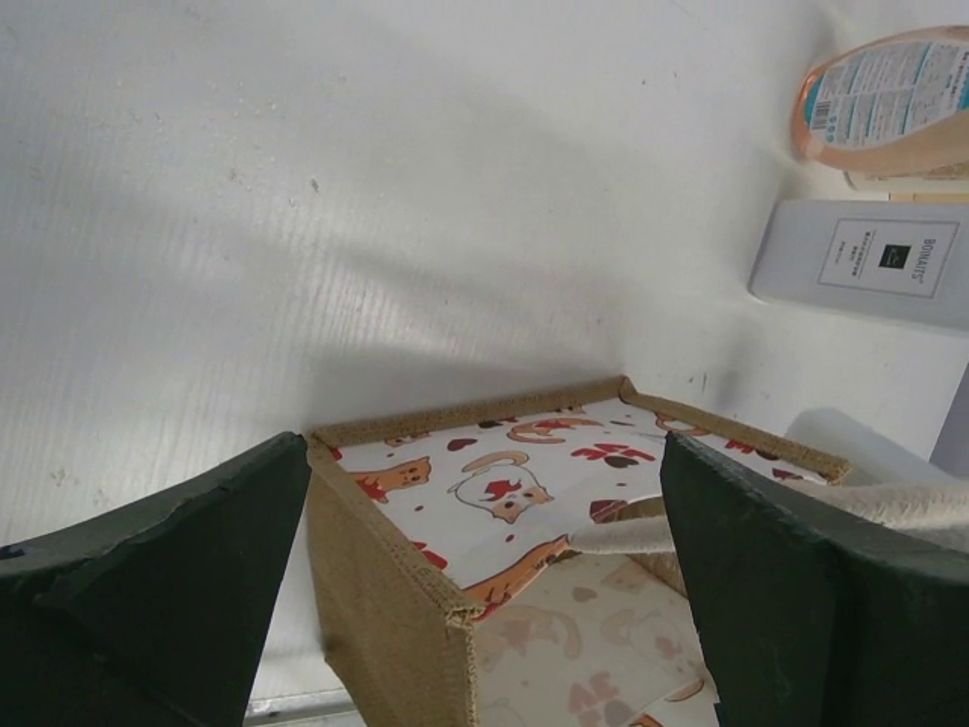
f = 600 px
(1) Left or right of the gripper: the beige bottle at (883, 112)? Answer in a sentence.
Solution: With respect to the fingers, the beige bottle at (883, 112) is located on the right.
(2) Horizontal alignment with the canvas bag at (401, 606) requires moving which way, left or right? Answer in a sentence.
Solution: For alignment with the canvas bag at (401, 606), the direction of travel is left.
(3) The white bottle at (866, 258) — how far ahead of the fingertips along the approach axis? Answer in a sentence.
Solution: The white bottle at (866, 258) lies ahead of the gripper tips, along the gripper axis, by 0.222 m.
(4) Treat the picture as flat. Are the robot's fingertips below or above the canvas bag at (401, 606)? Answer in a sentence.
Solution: In the picture, the robot's fingertips are above the canvas bag at (401, 606).
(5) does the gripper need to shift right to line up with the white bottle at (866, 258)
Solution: yes
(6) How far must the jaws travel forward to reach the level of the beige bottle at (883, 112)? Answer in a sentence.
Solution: Only counting the approach direction, the beige bottle at (883, 112) is forward of the fingertip plane by 0.289 m.
